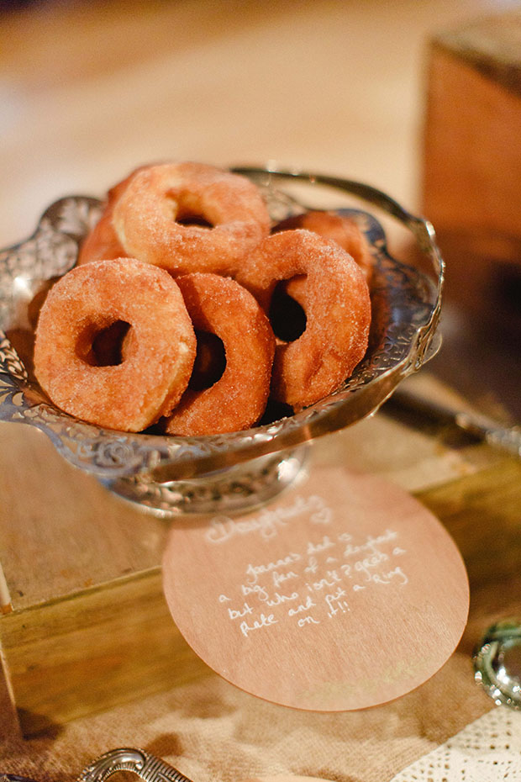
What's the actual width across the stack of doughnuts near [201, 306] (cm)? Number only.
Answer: 16.2
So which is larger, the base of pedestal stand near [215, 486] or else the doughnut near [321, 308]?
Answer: base of pedestal stand
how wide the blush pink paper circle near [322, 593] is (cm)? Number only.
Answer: 14.6
